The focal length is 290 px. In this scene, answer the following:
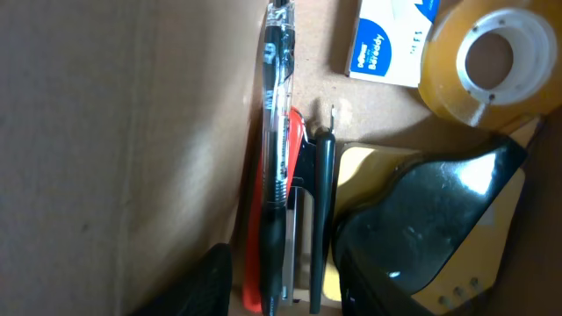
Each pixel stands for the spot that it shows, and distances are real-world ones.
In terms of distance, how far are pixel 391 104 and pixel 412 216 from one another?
0.167 feet

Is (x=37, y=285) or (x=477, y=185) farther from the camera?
(x=477, y=185)

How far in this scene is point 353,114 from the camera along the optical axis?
5.30 inches

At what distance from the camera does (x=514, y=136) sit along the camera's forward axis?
119mm

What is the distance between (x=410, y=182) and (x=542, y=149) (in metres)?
0.06

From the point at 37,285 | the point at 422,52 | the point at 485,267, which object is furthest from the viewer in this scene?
the point at 485,267

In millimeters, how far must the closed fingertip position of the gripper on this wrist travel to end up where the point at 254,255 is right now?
30

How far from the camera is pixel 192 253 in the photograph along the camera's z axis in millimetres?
87

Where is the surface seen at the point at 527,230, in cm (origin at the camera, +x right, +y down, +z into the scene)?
(11.2, 3.3, 13.0)

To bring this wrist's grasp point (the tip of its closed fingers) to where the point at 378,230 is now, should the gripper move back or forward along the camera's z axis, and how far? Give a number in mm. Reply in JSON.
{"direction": "forward", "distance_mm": 27}

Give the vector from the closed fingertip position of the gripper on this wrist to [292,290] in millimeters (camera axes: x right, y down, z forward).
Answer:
(5, 31, 43)

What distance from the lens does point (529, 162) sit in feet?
0.42

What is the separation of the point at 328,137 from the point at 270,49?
4.5cm

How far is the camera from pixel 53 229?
5.3cm

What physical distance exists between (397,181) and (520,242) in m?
0.07

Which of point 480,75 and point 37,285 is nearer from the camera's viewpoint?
point 37,285

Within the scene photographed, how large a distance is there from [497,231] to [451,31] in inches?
3.60

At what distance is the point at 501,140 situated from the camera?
115 mm

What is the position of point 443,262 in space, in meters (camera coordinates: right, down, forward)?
(0.069, 0.045, 0.122)

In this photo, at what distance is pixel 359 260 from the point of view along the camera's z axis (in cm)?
8.0

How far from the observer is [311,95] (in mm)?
135

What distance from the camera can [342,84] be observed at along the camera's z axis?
0.13 m

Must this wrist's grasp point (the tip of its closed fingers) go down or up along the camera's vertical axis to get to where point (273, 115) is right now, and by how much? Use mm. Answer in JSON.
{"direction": "up", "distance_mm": 50}

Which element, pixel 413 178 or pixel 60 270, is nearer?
pixel 60 270

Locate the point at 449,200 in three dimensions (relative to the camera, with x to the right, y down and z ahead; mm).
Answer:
(68, 17, 117)

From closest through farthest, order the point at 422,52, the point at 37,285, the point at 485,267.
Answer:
the point at 37,285 → the point at 422,52 → the point at 485,267

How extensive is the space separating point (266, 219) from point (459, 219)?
8.1 cm
